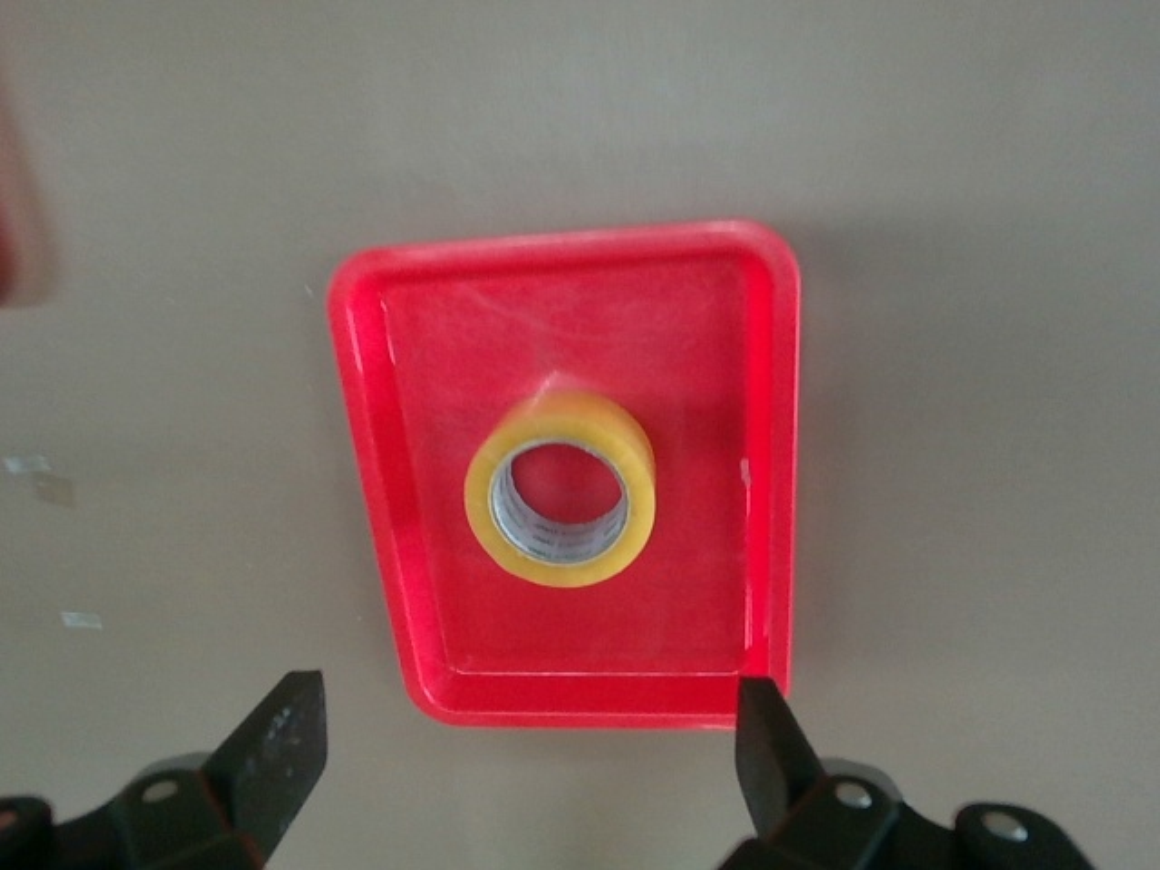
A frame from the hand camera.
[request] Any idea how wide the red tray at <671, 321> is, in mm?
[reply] 263 mm
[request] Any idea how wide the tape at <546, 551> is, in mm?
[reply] 110 mm
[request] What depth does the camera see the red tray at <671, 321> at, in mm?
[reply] 412 mm
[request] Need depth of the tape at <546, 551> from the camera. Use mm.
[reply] 432 mm
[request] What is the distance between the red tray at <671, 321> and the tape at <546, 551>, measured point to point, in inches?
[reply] 6.2 in
